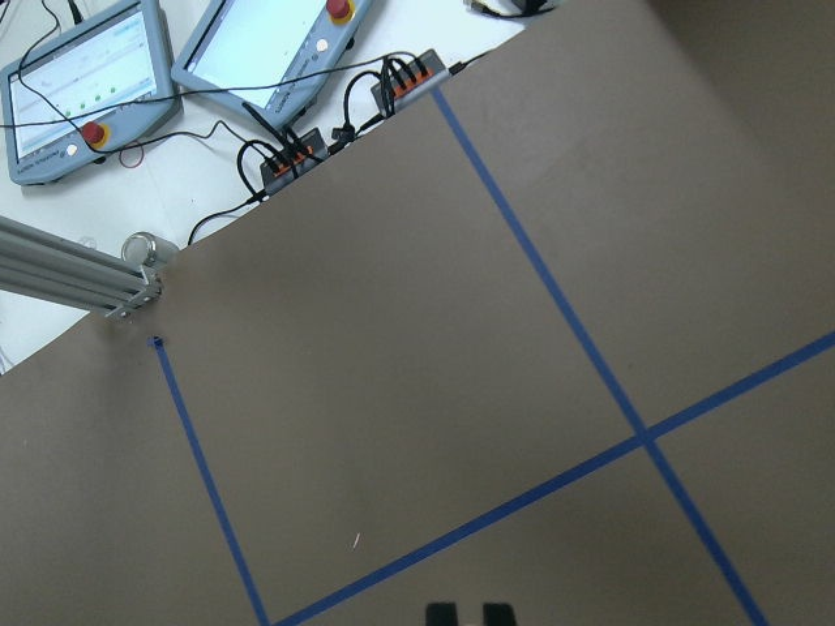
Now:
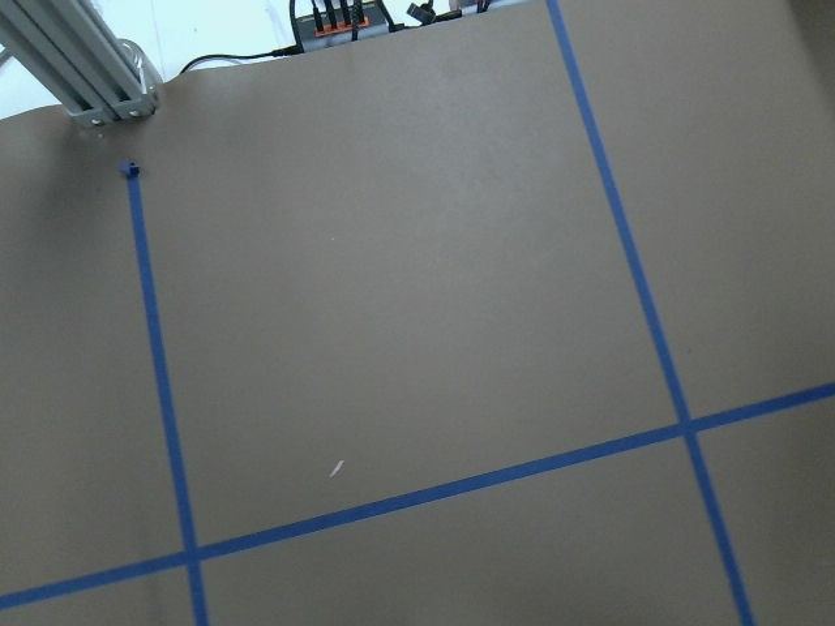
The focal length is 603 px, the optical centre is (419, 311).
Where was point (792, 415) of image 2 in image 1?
[744, 400]
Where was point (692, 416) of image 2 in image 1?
[646, 426]
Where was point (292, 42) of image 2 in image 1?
[261, 186]
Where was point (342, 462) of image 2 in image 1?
[359, 534]
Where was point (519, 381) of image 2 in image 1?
[485, 432]
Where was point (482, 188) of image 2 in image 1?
[416, 273]
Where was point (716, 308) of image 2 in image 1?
[646, 318]
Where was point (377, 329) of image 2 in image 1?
[361, 417]
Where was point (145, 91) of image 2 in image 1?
[147, 282]
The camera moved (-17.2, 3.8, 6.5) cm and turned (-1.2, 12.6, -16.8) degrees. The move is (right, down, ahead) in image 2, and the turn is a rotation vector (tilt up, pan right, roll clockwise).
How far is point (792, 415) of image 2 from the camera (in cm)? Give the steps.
Match in image 1: (744, 400)
Lens distortion: small
With the camera's turn undone = (744, 400) rotated by (1.2, -12.6, 16.8) degrees = (556, 445)
Shift in x = 556 - 792 = -236 px
Pixels from centre = 556 - 419 = 137 px
Depth = (focal length * move right - pixels from centre * move ahead) / shift = (603 * (-17.2) - 137 * 6.5) / (-236) = (-10371.6 - 890.5) / (-236) = -11262.1 / (-236) = 47.7 cm
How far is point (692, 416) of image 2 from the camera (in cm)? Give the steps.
Match in image 1: (646, 426)
Lens distortion: small
With the camera's turn undone = (646, 426) rotated by (1.2, -12.6, 16.8) degrees = (467, 447)
Shift in x = 467 - 692 = -225 px
Pixels from centre = 467 - 419 = 48 px
Depth = (focal length * move right - pixels from centre * move ahead) / shift = (603 * (-17.2) - 48 * 6.5) / (-225) = (-10371.6 - 312) / (-225) = -10683.6 / (-225) = 47.5 cm
